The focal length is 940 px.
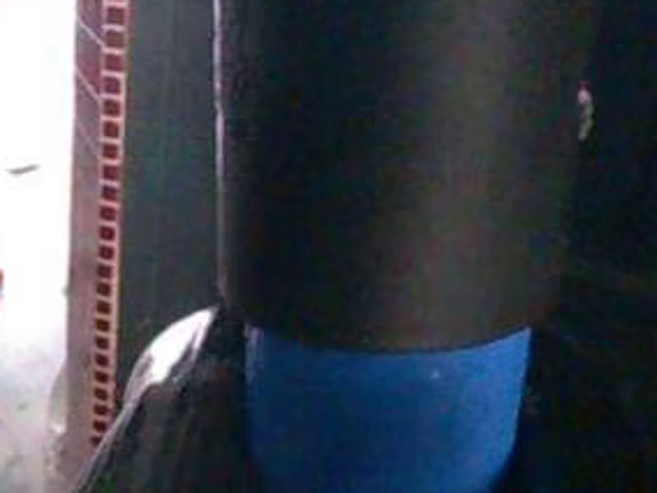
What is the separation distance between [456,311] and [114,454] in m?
0.028

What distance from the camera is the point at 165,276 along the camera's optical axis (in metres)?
0.838

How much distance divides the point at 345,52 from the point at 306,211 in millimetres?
10

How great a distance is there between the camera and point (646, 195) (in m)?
0.680

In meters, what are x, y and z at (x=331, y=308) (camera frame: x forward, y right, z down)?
(0.061, 0.000, 0.004)

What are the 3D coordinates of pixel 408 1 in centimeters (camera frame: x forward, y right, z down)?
(5.7, 0.5, -1.4)

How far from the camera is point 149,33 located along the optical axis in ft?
2.429

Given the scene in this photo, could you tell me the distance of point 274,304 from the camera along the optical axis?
0.063m

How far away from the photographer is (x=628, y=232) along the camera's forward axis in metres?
0.693

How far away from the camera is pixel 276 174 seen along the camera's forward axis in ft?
0.200

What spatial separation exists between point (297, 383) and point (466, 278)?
0.044ft

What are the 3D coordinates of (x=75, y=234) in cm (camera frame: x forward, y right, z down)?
(93.0, -25.3, -1.1)

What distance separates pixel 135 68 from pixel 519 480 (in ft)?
2.357

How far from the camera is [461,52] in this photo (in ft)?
0.191

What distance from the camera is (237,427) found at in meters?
0.069

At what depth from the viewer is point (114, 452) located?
7.0 cm
